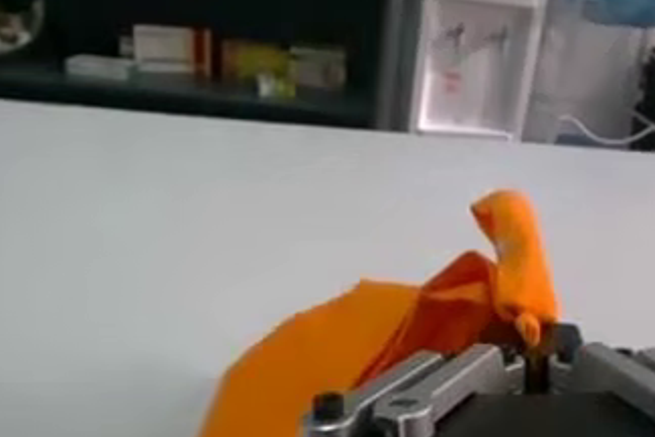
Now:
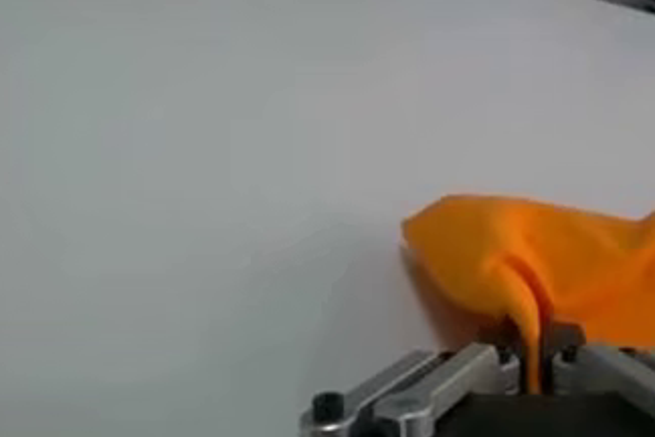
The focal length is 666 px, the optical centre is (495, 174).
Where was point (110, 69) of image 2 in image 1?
[27, 290]
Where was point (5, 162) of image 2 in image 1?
out of view
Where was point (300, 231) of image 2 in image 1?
[167, 420]
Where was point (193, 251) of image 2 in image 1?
out of view
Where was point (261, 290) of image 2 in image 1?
out of view
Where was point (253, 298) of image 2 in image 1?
out of view
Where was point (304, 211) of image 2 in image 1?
[176, 400]
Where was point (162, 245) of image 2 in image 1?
out of view
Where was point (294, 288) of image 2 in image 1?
out of view
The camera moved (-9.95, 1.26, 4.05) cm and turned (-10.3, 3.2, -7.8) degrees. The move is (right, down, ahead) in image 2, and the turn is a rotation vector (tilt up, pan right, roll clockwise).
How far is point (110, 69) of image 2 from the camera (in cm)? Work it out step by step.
Same point in image 1: (27, 290)
Lens distortion: small
Corrected for the turn = (27, 290) rotated by (10.3, -3.2, 7.8) degrees = (-31, 103)
Shift in x = -31 - 110 = -141 px
Pixels from centre = -31 - 495 = -526 px
Depth = (focal length · move right - pixels from centre · move ahead) / shift = (666 · (-9.95) - (-526) · 4.05) / (-141) = (-6626.7 - (-2130.3)) / (-141) = -4496.4 / (-141) = 31.9 cm
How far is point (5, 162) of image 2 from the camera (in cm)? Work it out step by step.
Same point in image 1: out of view, so can't triangulate
Depth ≈ 24.7 cm
